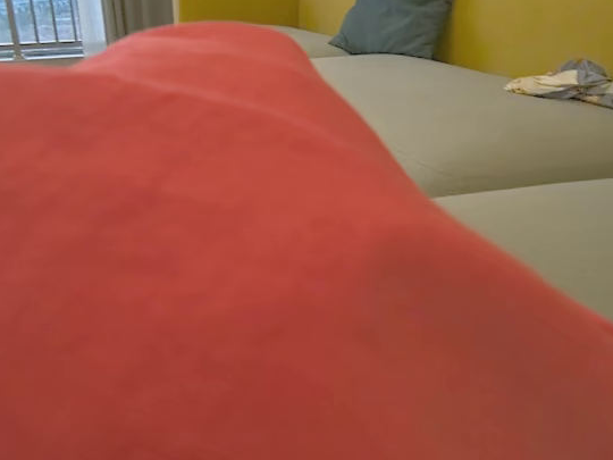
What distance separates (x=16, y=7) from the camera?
3.207m

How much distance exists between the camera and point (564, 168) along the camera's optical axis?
0.859m

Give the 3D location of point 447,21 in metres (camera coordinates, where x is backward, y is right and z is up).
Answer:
(-1.652, 0.410, 0.609)

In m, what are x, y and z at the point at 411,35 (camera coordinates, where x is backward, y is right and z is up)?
(-1.641, 0.304, 0.564)

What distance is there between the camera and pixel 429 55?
5.403 feet

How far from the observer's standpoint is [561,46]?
128.6 cm

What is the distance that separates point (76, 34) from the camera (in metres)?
3.401

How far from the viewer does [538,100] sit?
107.1 cm

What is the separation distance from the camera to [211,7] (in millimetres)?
2661

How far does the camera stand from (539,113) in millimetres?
1000

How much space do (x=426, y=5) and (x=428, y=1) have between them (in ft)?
0.038

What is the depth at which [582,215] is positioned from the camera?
23.90 inches

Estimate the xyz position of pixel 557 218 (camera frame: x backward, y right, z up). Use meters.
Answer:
(-0.599, 0.252, 0.012)
